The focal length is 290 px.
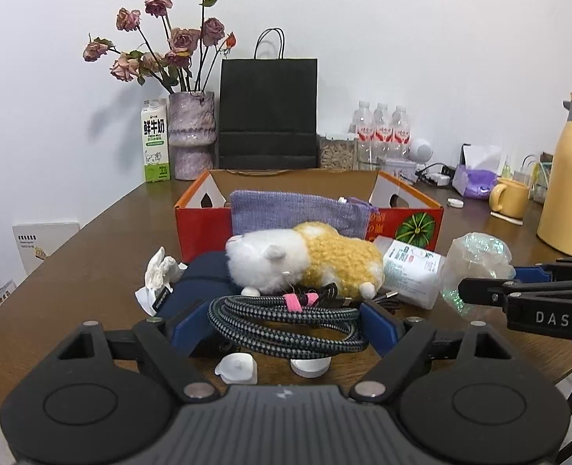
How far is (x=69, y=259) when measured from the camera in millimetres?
333

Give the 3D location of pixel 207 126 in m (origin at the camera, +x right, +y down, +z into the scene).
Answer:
(-0.206, -0.278, 0.712)

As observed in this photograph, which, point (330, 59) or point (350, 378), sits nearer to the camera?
point (350, 378)

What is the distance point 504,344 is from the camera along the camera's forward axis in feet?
0.23

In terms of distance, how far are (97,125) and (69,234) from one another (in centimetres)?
43.4

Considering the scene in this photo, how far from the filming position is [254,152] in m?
0.74

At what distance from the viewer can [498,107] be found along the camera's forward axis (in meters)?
0.81

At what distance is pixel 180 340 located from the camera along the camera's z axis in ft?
0.36

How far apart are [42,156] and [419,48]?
1371 mm

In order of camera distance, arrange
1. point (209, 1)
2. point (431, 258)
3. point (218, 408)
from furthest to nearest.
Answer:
point (209, 1) → point (431, 258) → point (218, 408)

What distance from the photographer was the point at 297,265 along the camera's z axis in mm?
235

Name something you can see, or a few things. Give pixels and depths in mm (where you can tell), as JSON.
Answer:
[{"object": "white wipes pack", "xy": [409, 272], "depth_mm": 257}, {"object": "red pumpkin-print cardboard box", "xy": [202, 225], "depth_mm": 313}, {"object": "coiled black braided cable", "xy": [280, 339]}, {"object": "flower vase", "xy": [190, 139], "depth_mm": 704}, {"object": "navy pouch", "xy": [202, 280], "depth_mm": 257}, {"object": "shiny wad", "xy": [475, 260], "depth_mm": 175}]

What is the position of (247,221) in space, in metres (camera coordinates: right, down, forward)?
(-0.040, -0.011, 0.298)

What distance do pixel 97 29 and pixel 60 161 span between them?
479 millimetres

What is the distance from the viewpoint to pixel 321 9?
2.240 ft

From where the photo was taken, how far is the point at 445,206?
0.59 meters

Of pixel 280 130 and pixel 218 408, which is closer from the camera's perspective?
pixel 218 408

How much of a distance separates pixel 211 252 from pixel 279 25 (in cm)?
74.1
